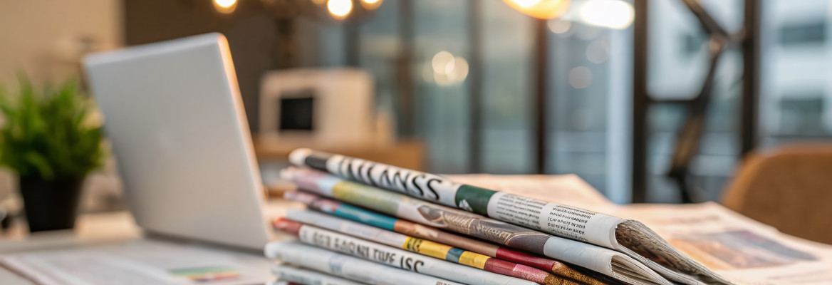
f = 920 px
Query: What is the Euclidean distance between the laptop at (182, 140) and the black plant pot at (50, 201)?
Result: Straight-line distance, the laptop at (182, 140) to the black plant pot at (50, 201): 271 mm.
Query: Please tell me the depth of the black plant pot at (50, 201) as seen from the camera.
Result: In camera coordinates, the black plant pot at (50, 201) has a depth of 1123 mm.
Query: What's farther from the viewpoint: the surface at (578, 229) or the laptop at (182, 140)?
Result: When the surface at (578, 229) and the laptop at (182, 140) are compared by camera distance, the farther is the laptop at (182, 140).
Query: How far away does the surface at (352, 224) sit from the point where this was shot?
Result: The surface at (352, 224) sits 699 mm from the camera.
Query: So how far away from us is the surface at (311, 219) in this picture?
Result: The range from the camera to the surface at (311, 219) is 721 mm.
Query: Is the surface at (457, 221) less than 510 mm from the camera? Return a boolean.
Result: false
